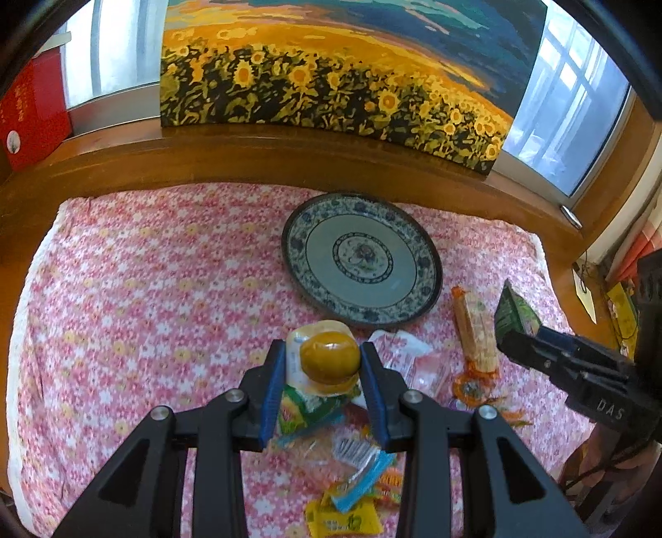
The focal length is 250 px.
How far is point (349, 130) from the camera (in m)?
0.272
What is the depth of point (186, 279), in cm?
20.9
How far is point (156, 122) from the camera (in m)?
0.235
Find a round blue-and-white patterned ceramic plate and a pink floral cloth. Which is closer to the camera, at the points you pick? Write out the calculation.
Round blue-and-white patterned ceramic plate: pixel (355, 253), depth ≈ 26.8 cm
Pink floral cloth: pixel (152, 297), depth ≈ 19.0 cm
Compare the depths: 19.0 < 26.8
Closer: pink floral cloth
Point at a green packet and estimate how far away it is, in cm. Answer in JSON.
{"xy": [513, 314], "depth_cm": 13.8}
